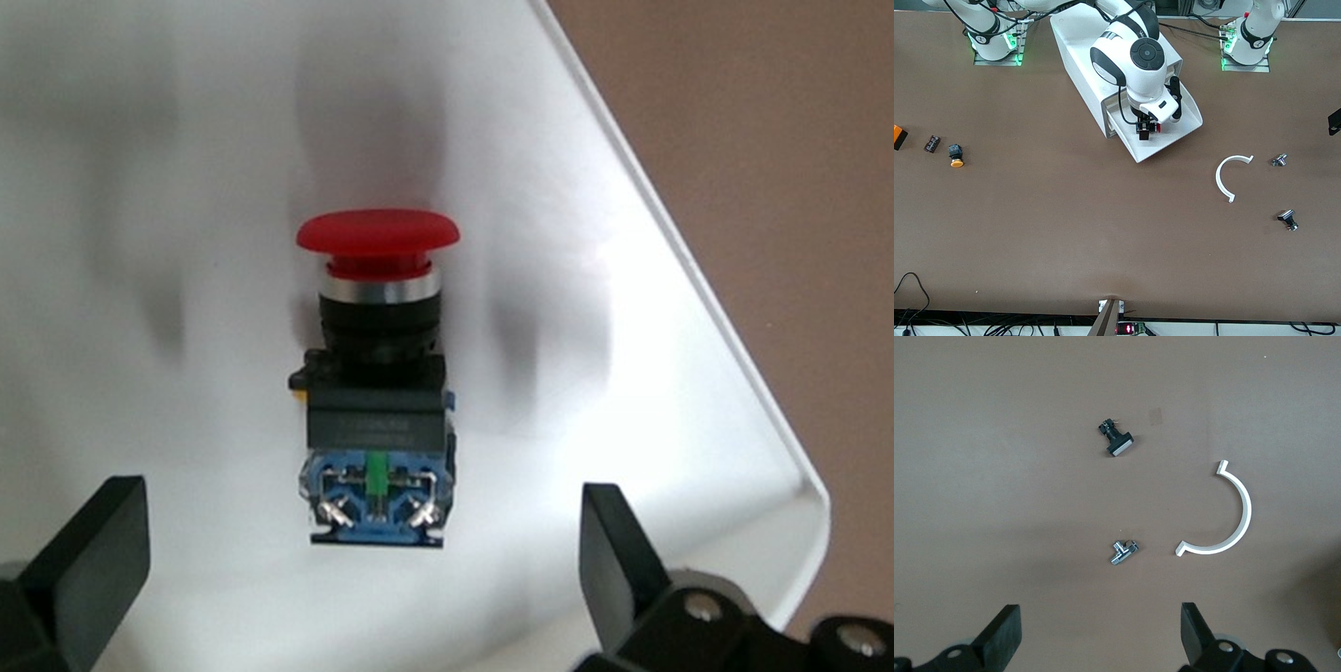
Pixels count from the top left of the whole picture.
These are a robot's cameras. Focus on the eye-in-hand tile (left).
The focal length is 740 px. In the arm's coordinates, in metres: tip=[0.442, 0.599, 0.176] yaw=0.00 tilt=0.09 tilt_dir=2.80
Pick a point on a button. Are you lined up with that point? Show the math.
Button: at (377, 381)
Going straight down, the gripper lands at: (377, 479)
Gap right in the picture ≈ 0.000 m
Gap up in the picture ≈ 0.024 m
Picture right, in the arm's axes = (cos(yaw), sin(yaw)) = (cos(0.00), sin(0.00)) = (1.000, 0.000)
Picture up, in the arm's axes = (-sin(yaw), cos(yaw)) = (0.000, 1.000)
Move = gap right · picture right + gap up · picture up = 0.000 · (1.000, 0.000) + 0.024 · (0.000, 1.000) = (0.000, 0.024) m
New position = tip + move = (0.442, 0.599) + (0.000, 0.024) = (0.442, 0.623) m
Length of the move = √(0.000² + 0.024²) = 0.024 m
Lined up (within 0.02 m)? 0.024 ≥ 0.02, so no
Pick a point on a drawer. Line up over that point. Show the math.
Drawer: at (35, 153)
Going straight down, the gripper lands at: (377, 479)
Gap right in the picture ≈ -0.099 m
Gap up in the picture ≈ 0.079 m
Picture right, in the arm's axes = (cos(yaw), sin(yaw)) = (cos(0.00), sin(0.00)) = (1.000, 0.000)
Picture up, in the arm's axes = (-sin(yaw), cos(yaw)) = (0.000, 1.000)
Move = gap right · picture right + gap up · picture up = -0.099 · (1.000, 0.000) + 0.079 · (0.000, 1.000) = (-0.099, 0.079) m
New position = tip + move = (0.442, 0.599) + (-0.099, 0.079) = (0.343, 0.678) m
Length of the move = √((-0.099)² + 0.079²) = 0.127 m
Lined up to begin with (within 0.02 m)? 0.127 ≥ 0.02, so no
